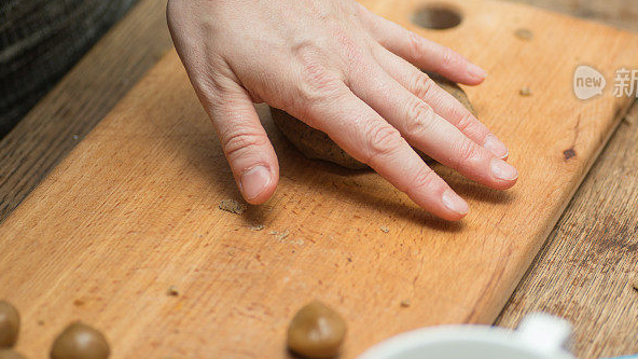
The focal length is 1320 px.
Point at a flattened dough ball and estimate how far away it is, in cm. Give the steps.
Position in the image: (333, 150)
Endpoints: (292, 143), (469, 100)
Size in the image = sqrt((469 - 292)**2 + (143 - 100)**2) = 182 px
Real size ~ 8.0 cm
Distance = focal length * real size / size in the image = 1320 * 8.0 / 182 = 58.0 cm
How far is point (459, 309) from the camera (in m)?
0.52
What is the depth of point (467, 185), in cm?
58.0
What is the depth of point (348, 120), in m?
0.55
